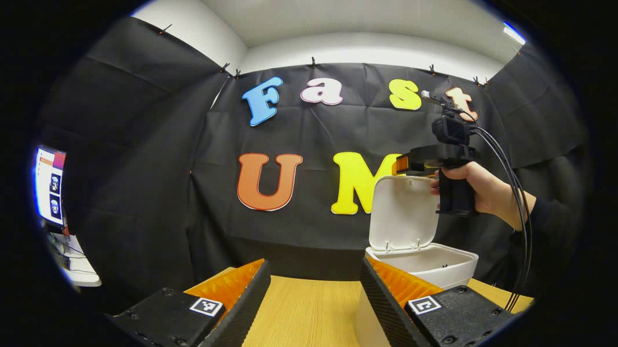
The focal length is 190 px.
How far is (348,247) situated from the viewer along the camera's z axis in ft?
2.241

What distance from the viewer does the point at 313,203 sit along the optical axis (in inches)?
29.49

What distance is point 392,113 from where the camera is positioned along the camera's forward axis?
32.33 inches

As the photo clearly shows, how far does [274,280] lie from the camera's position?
61.4cm

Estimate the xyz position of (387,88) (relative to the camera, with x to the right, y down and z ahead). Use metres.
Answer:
(0.424, -0.540, 0.855)

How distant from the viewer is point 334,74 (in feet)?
3.067

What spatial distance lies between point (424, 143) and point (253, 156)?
82.7 cm

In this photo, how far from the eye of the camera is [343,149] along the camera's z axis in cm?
80.3

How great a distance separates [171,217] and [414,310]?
877 mm

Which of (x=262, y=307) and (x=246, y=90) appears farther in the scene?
(x=246, y=90)

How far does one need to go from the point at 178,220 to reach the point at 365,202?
0.831m

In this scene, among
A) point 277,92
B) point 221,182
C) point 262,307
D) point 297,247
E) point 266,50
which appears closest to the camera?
point 262,307

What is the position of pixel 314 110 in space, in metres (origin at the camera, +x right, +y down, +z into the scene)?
(0.026, -0.359, 0.881)

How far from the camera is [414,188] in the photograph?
38.5cm

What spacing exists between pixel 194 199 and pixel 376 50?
5.331 feet

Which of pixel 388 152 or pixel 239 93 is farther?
pixel 239 93

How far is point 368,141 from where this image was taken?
0.801 metres

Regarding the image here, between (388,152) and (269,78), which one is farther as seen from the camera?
(269,78)

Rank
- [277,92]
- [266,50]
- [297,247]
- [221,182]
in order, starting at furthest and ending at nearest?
[266,50], [277,92], [221,182], [297,247]

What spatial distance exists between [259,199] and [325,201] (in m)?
0.288

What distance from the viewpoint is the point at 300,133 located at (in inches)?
33.75

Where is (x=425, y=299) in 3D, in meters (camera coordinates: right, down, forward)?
(0.058, 0.071, 0.057)

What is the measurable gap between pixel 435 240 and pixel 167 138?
1309 millimetres
